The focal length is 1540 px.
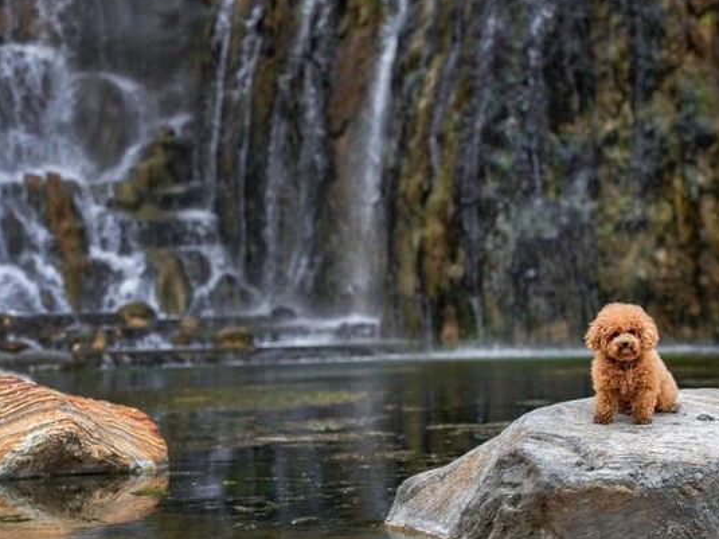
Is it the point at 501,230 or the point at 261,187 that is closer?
the point at 501,230

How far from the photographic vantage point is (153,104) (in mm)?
53014

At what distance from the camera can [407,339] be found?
36132 millimetres

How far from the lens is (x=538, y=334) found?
112ft

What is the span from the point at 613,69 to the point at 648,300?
5447 mm

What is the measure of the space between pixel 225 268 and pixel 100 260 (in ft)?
11.9

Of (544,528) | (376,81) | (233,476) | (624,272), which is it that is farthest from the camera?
(376,81)

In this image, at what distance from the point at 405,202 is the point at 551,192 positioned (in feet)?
14.6

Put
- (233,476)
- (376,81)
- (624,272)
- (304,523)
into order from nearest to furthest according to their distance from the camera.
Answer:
(304,523)
(233,476)
(624,272)
(376,81)

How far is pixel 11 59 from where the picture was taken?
2061 inches

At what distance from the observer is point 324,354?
32.1 m

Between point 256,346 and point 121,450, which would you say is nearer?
point 121,450

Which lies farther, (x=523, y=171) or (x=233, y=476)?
(x=523, y=171)

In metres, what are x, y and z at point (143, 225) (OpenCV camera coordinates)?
(-6.47, -1.33, 46.22)

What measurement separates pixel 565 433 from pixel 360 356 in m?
23.8

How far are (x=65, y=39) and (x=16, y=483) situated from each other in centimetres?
4422

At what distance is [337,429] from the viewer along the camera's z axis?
15.7 m

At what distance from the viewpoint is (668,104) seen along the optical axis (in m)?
33.9

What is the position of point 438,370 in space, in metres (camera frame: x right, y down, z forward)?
(1.36, 1.73, 26.46)

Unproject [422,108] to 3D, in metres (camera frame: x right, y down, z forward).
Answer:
(1.56, -3.99, 38.17)

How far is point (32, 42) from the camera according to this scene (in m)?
53.7

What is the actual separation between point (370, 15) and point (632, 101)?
10936 mm

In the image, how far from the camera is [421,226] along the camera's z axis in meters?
37.0
